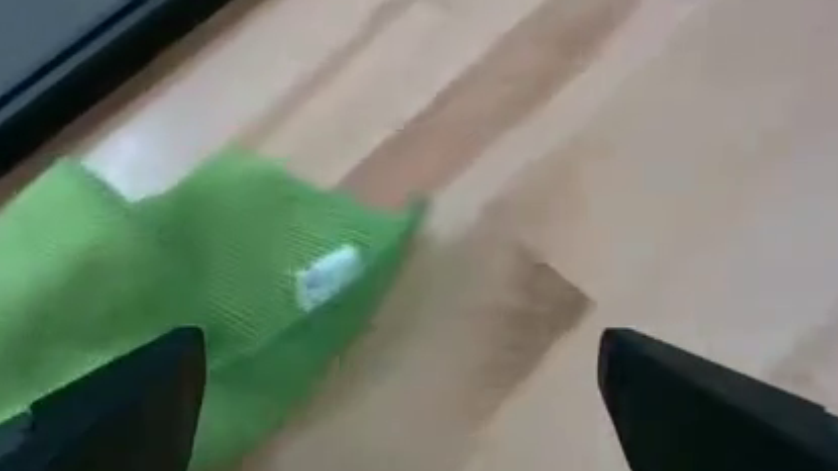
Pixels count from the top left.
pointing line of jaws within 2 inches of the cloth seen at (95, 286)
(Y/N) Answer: N
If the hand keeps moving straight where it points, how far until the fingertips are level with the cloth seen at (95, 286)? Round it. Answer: about 3 inches
